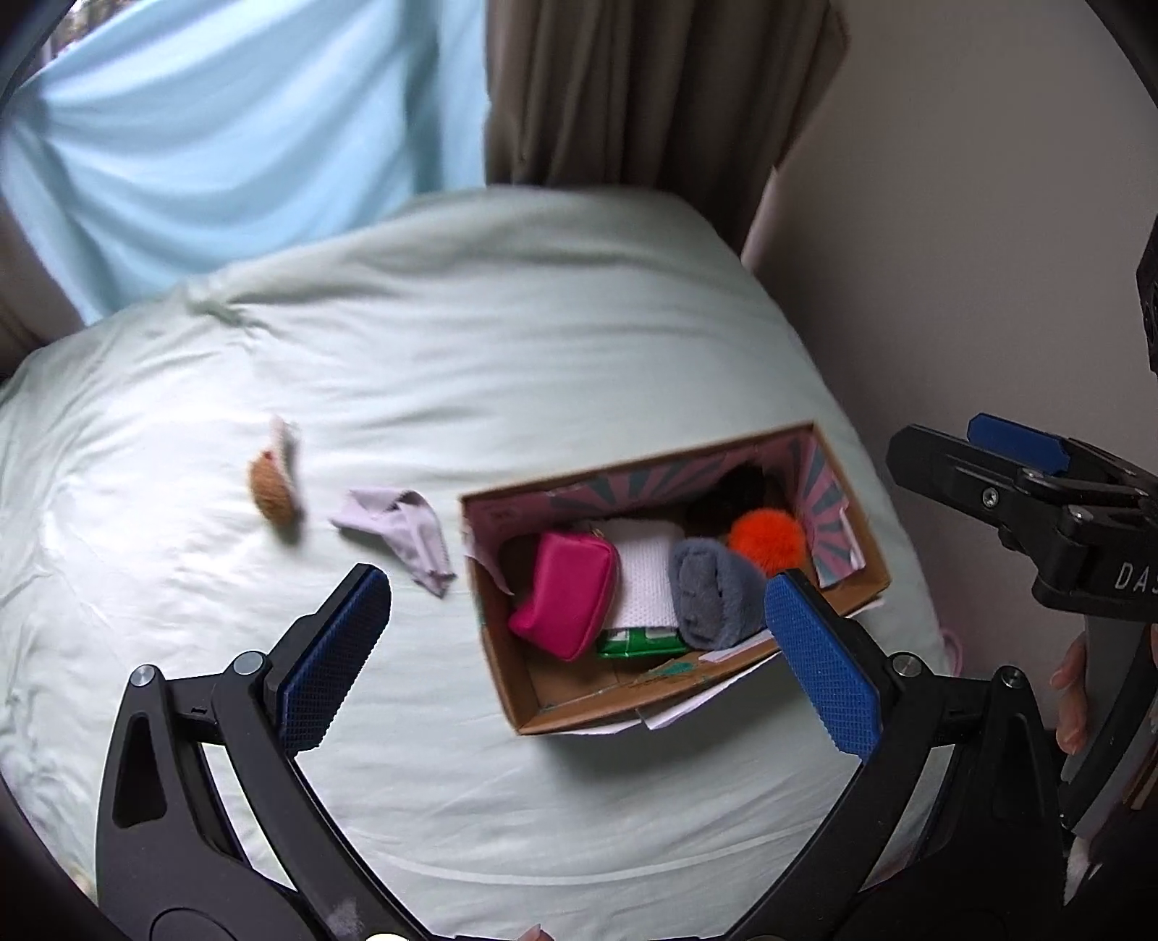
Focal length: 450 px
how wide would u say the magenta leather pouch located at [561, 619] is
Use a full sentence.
Measured across, the magenta leather pouch located at [561, 619] comes to 6.0 centimetres.

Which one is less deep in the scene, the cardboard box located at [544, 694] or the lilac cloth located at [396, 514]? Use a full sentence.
Between the cardboard box located at [544, 694] and the lilac cloth located at [396, 514], the one that comes first in depth is the cardboard box.

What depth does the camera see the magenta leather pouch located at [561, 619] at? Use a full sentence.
The camera's distance to the magenta leather pouch located at [561, 619] comes out to 31.4 centimetres.

